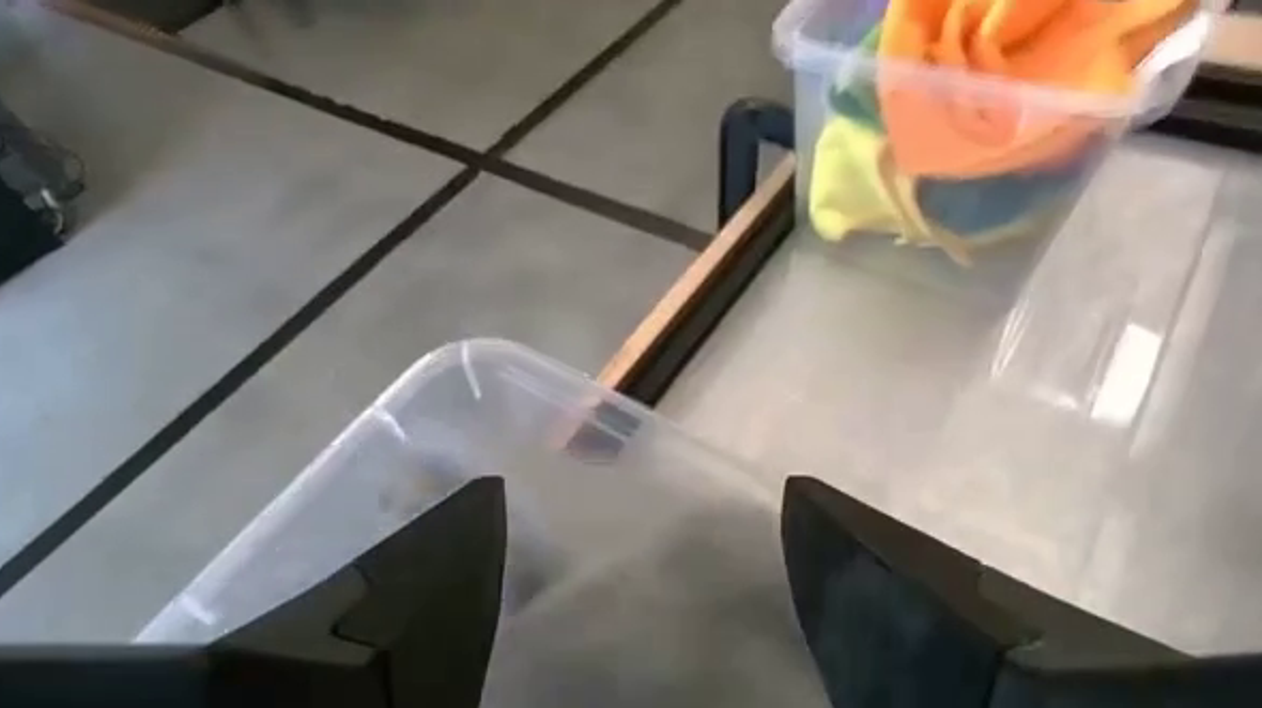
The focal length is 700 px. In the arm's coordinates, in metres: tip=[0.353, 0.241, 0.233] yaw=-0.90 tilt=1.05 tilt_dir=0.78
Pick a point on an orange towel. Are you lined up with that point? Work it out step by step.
Orange towel: pixel (965, 127)
Going straight down, the gripper lands: below the image
Error right in the image ≈ 0.167 m
Error up in the image ≈ 0.284 m
Image right, in the arm's axes = (cos(yaw), sin(yaw)) = (cos(-0.90), sin(-0.90)) = (0.622, -0.783)
Image up, in the arm's axes = (-sin(yaw), cos(yaw)) = (0.783, 0.622)
Move = error right · image right + error up · image up = 0.167 · (0.622, -0.783) + 0.284 · (0.783, 0.622) = (0.326, 0.046) m
Target = tip + move = (0.353, 0.241) + (0.326, 0.046) = (0.679, 0.287) m
Length of the move = √(0.326² + 0.046²) = 0.329 m
Lined up (within 0.02 m)? 0.329 ≥ 0.02, so no
